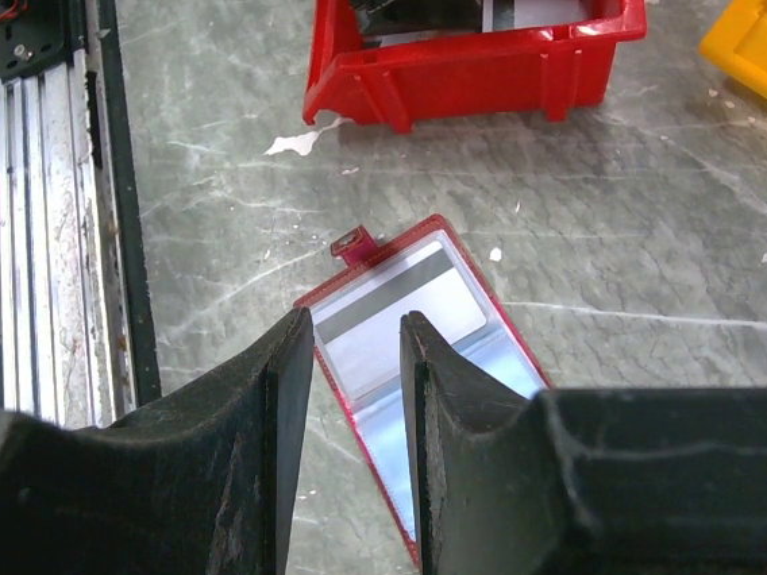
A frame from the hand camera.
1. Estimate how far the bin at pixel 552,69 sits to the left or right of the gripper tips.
0.089 m to the right
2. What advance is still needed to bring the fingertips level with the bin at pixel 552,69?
0.153 m
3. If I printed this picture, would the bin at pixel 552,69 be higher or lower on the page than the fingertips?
higher
